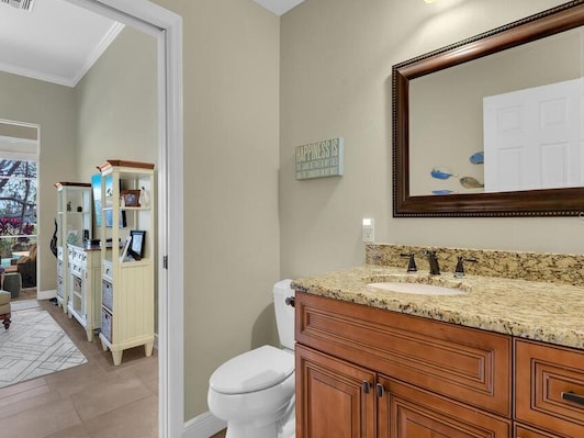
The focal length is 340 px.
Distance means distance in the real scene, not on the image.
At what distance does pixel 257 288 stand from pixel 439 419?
143 centimetres

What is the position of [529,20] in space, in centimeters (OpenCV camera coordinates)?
(92, -77, 130)

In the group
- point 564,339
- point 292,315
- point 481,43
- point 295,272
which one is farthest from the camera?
point 295,272

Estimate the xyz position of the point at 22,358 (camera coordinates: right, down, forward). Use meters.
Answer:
(-2.32, 1.20, 2.91)

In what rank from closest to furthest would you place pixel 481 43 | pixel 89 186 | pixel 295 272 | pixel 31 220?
pixel 481 43 < pixel 295 272 < pixel 89 186 < pixel 31 220

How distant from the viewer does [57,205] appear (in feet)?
16.4

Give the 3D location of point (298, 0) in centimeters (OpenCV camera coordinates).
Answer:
(4, -139, 215)

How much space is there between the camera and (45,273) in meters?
4.96

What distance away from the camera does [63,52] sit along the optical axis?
164 inches

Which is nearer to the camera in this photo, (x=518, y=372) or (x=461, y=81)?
(x=518, y=372)

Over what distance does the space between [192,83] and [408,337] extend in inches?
65.0

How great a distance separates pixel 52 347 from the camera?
3.15 m

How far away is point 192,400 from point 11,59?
5.03 metres

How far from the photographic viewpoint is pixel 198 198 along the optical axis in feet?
6.19

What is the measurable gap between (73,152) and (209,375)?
189 inches

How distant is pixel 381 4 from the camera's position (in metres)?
1.76

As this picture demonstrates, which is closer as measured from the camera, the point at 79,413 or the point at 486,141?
the point at 486,141

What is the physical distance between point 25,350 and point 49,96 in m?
3.75

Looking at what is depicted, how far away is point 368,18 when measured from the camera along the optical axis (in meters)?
1.81

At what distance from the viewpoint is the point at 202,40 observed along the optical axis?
1.90 metres

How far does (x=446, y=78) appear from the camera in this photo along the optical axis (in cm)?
154

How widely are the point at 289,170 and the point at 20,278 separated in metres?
4.82

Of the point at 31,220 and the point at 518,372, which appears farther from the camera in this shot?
the point at 31,220
